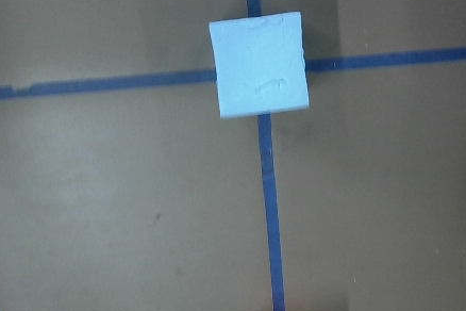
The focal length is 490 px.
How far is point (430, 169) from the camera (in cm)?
36.0
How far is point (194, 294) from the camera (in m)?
0.380
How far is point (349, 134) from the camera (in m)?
0.351
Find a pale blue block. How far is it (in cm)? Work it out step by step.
Location: (258, 50)
Edges: (254, 17), (266, 112)
Apparent span = √((266 - 254)² + (112 - 17)²) = 96 px
Actual span ≈ 6.1 cm
Depth = focal length · actual span / apparent span = 490 · 6.1 / 96 = 31.1 cm
